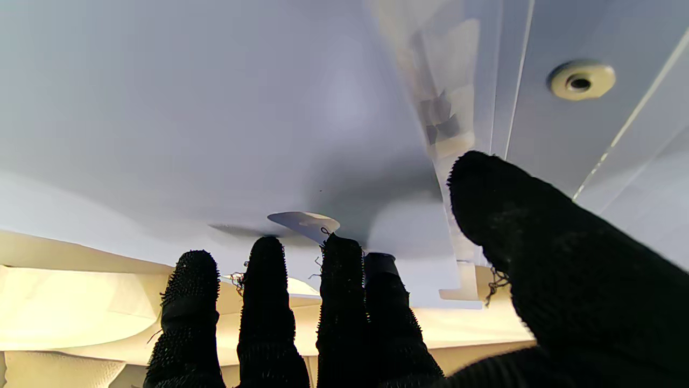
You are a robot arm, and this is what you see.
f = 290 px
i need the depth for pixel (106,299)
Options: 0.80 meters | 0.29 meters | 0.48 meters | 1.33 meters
0.48 meters
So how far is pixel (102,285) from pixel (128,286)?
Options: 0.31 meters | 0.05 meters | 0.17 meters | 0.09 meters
0.05 meters
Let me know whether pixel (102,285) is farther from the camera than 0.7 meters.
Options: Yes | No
No
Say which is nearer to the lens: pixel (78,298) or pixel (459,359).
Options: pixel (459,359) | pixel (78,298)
pixel (459,359)
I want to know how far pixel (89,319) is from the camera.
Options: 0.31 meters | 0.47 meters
0.47 meters
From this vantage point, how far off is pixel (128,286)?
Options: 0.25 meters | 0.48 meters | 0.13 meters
0.48 meters
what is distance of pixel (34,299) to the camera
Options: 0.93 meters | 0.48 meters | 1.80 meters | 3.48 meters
0.48 meters
